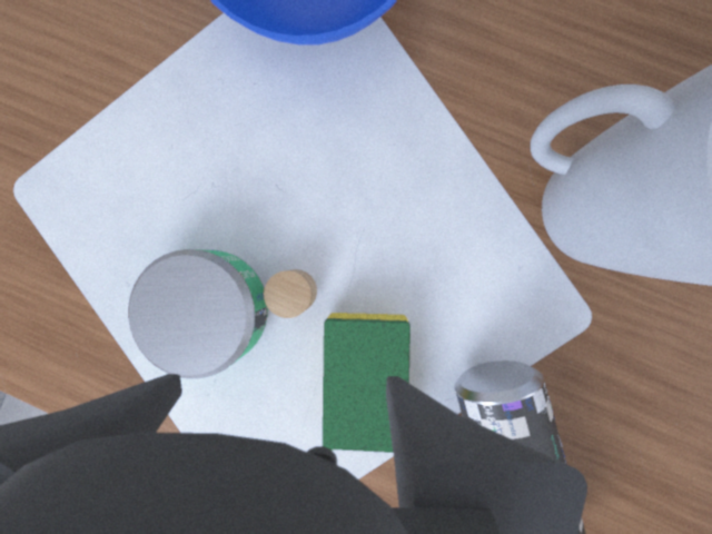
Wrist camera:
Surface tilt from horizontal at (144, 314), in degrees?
0 deg.

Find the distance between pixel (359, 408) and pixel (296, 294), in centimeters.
8 cm.

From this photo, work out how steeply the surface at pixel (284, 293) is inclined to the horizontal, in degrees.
0 deg.

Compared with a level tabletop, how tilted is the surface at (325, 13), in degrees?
3 deg.

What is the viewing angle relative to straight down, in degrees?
4 deg.

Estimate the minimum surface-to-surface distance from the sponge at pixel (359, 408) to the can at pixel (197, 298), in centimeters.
4 cm.

